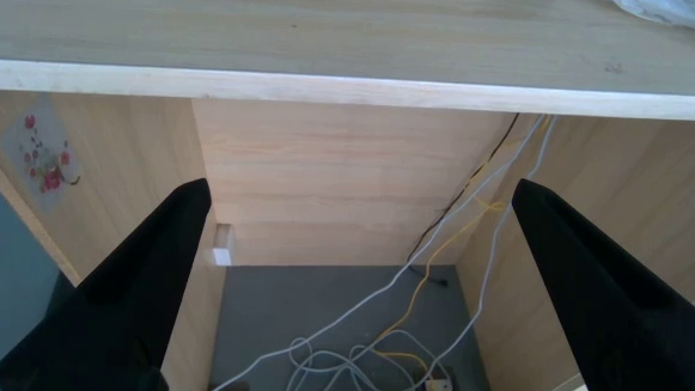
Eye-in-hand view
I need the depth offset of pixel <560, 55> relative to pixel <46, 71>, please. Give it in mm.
Close to 69 mm.

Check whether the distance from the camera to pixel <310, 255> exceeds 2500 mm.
No.

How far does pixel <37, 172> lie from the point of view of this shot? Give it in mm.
It's roughly 343 mm from the lens.

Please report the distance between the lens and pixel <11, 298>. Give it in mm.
Around 996 mm.

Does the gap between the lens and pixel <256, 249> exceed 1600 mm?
No.

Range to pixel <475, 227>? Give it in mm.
I'd estimate 1160 mm.

